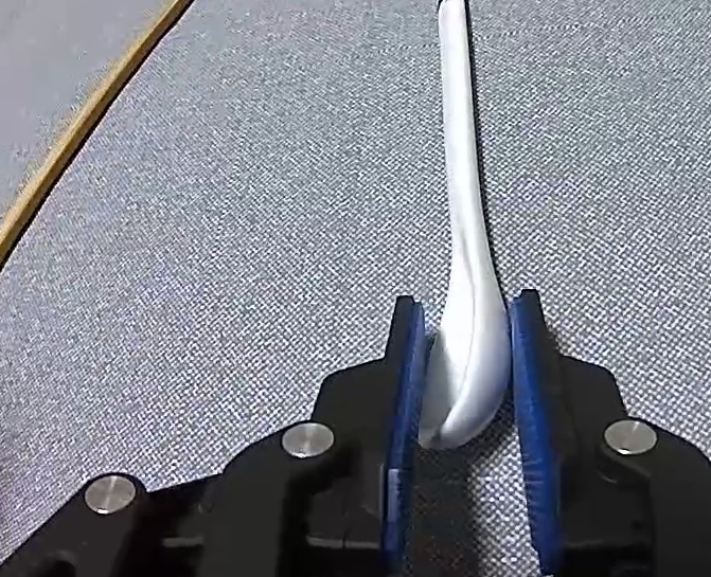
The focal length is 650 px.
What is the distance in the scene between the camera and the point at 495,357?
11.9cm

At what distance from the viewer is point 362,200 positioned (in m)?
0.16

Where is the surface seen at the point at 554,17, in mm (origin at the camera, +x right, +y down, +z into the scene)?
(57, -78, 170)

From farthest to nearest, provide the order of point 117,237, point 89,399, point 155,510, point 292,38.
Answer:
point 292,38 > point 117,237 > point 89,399 > point 155,510

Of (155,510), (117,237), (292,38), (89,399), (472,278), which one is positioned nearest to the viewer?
(155,510)

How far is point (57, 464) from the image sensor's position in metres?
0.15

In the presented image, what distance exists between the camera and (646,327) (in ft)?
0.40

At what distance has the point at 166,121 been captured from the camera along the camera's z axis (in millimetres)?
197

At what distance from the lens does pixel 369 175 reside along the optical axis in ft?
0.53

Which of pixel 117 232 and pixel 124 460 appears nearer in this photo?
pixel 124 460

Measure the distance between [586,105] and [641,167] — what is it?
24mm

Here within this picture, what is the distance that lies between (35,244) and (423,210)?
12.4cm

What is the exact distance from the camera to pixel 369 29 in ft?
0.62

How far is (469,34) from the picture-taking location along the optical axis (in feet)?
0.58

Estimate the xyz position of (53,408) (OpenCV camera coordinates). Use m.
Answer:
(-0.079, 0.034, 0.156)

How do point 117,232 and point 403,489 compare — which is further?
point 117,232

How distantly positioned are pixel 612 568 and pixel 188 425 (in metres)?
0.10

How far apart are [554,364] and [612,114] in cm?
8.2

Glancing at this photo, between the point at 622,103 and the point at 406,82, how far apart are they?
0.197ft

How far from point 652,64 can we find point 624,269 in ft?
0.21

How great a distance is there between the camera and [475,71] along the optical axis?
0.17 metres

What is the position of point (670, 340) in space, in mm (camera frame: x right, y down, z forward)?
(61, 12, 118)

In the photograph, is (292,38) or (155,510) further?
(292,38)
